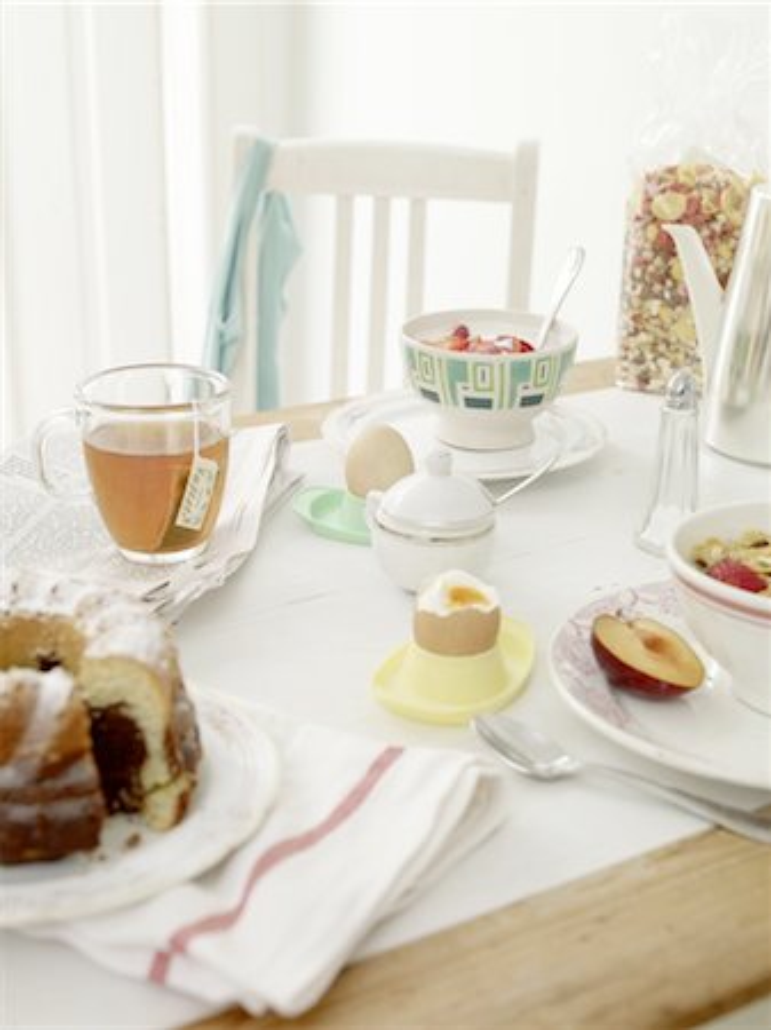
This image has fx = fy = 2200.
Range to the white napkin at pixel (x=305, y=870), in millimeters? 1186 millimeters
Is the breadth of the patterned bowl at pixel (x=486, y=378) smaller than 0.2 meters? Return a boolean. true
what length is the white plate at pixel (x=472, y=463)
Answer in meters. 0.22 meters
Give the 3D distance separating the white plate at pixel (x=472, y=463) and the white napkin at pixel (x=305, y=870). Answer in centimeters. 56 centimeters
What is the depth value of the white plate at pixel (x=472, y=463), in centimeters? 169 centimeters
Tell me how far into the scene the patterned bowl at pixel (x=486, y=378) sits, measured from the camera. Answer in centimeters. 167 centimeters
